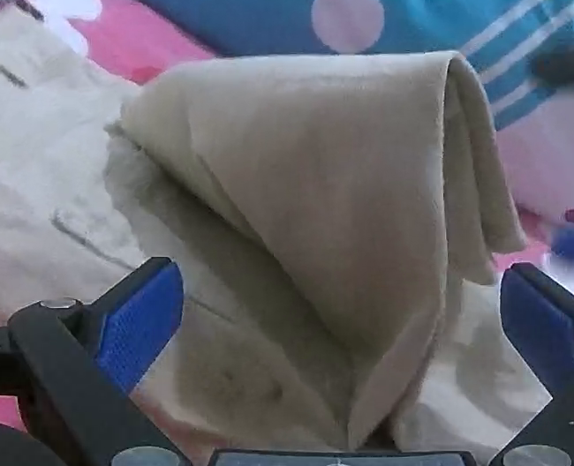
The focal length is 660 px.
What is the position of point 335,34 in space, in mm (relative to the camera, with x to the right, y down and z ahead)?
(38, -157, 508)

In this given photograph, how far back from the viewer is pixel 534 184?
1.776 ft

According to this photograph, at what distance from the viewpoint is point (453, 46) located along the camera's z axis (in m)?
0.49

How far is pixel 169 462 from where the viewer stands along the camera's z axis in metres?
0.07

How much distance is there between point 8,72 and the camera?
274 millimetres

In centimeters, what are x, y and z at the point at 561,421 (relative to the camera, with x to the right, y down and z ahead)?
(3.1, 2.3, 7.1)

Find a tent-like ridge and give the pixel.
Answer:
(339, 154)

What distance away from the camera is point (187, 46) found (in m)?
0.53

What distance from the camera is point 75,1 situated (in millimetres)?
490

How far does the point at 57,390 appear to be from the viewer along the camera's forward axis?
0.261 feet

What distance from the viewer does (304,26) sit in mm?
513
